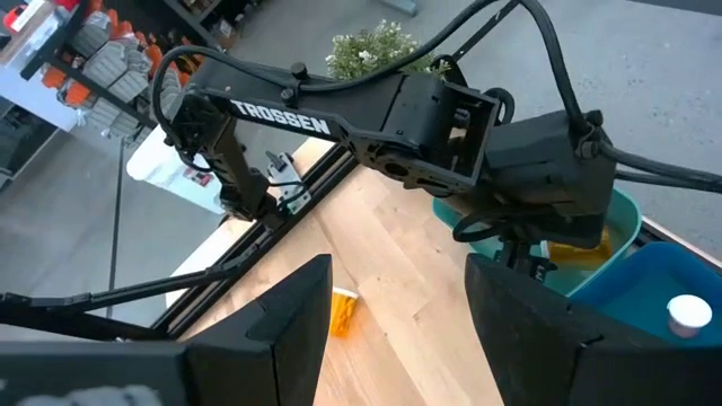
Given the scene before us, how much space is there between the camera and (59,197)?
4.49 metres

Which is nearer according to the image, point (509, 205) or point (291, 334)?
point (291, 334)

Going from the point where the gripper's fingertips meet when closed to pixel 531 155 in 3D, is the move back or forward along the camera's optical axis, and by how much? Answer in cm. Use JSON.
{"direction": "forward", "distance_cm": 12.2}

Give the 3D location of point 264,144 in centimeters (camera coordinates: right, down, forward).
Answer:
(-69.9, -43.3, 260.9)

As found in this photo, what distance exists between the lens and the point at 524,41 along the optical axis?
1766mm

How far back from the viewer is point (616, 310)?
0.38 m

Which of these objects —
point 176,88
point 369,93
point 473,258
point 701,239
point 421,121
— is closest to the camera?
point 473,258

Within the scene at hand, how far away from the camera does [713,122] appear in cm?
115.2

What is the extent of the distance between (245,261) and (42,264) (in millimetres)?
4306

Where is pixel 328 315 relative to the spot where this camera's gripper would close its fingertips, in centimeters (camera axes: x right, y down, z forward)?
(-1.9, 1.1, -1.1)

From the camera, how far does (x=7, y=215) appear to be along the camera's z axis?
535.5 centimetres

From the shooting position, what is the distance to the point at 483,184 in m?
0.26

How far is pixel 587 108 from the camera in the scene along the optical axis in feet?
4.63

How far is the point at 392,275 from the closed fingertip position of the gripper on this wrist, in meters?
0.45

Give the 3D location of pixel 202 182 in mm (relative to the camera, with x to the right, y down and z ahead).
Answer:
(-1009, -147, 2294)

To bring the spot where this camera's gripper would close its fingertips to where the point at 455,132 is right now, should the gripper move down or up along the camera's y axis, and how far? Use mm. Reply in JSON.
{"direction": "up", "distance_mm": 70}

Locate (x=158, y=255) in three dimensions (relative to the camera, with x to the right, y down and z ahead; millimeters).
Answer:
(-1484, 365, 2637)

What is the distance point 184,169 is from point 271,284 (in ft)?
5.83

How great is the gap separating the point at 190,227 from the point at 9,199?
17.140 ft

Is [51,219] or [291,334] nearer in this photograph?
[291,334]

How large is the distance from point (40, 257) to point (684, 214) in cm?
524.2

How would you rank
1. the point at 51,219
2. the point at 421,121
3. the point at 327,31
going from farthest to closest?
the point at 51,219, the point at 327,31, the point at 421,121

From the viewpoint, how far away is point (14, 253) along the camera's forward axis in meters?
4.37

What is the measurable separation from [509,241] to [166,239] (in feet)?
9.31

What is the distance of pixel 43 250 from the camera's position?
3.89 m

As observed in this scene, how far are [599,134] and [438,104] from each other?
10.1 centimetres

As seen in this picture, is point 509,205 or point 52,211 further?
point 52,211
